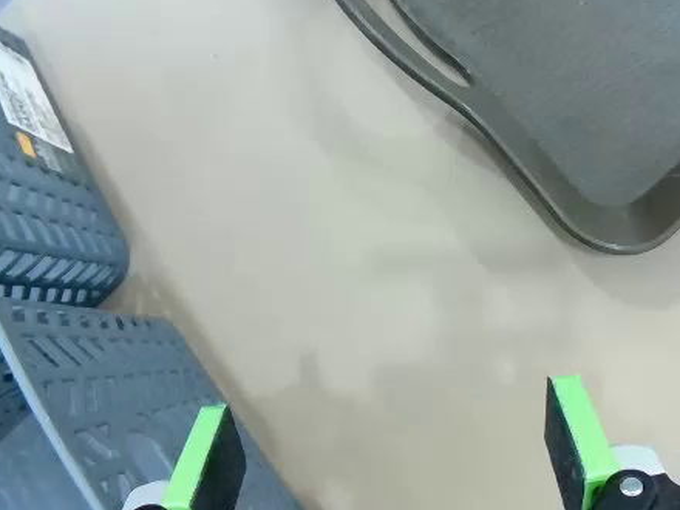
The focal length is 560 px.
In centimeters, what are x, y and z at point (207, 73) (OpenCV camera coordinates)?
(-6.9, -9.5, 27.9)

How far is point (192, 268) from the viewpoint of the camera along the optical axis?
0.271 metres

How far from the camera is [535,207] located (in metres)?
0.236

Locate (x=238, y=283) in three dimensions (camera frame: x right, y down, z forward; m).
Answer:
(-0.048, 0.014, 0.265)

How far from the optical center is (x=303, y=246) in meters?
0.259

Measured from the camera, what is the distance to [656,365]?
8.58 inches

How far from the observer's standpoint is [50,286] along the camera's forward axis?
222 mm

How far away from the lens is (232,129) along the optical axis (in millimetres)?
272

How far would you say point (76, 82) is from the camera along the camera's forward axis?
0.983 feet

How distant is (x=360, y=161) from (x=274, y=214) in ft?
0.156

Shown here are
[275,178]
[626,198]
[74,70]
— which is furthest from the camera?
[74,70]

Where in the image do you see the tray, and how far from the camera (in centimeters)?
(611, 40), 22.8 centimeters

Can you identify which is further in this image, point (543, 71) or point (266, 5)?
point (266, 5)

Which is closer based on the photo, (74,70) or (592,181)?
(592,181)

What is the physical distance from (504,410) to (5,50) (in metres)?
0.329

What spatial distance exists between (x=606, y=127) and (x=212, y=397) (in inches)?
8.56

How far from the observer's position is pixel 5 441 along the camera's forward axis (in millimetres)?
286

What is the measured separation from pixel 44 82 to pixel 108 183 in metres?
0.090
